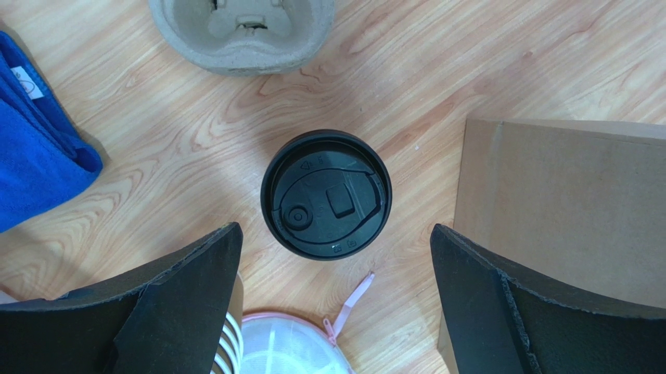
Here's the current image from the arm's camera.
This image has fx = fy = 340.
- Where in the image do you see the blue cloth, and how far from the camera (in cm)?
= (35, 148), 25.3 centimeters
